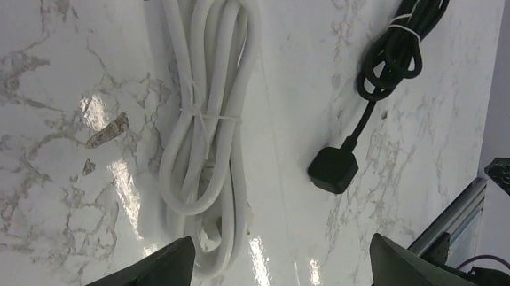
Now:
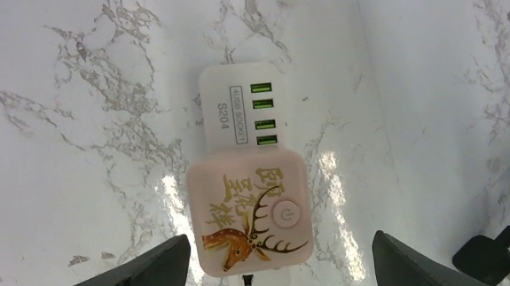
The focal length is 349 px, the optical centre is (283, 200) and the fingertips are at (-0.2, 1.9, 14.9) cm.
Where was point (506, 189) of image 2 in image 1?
[342, 104]
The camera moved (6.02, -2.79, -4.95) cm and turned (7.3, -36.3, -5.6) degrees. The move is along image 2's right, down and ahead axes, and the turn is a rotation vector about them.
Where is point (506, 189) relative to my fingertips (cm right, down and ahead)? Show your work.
In image 1: (342, 104)
Lens distortion: small
With the camera's turn undone = (342, 104) rotated by (-7.3, 36.3, 5.6) degrees = (648, 145)
Disparity in x = 648 - 506 = 142 px
Pixels from centre = 648 - 283 = 365 px
Depth = (focal length · move right - pixels from centre · move ahead) / disparity = (349 · 6.02 - 365 · (-4.95)) / 142 = (2100.98 - (-1806.75)) / 142 = 3907.73 / 142 = 27.5 cm
Right of the camera ≈ 17.8 cm
Down from the camera ≈ -0.9 cm
From the fingertips = (right, down, depth) - fingertips = (17.8, -0.9, 27.5) - (-0.2, 1.9, 14.9) = (18.0, -2.8, 12.6) cm
If I closed now, would that point be between the fingertips? no
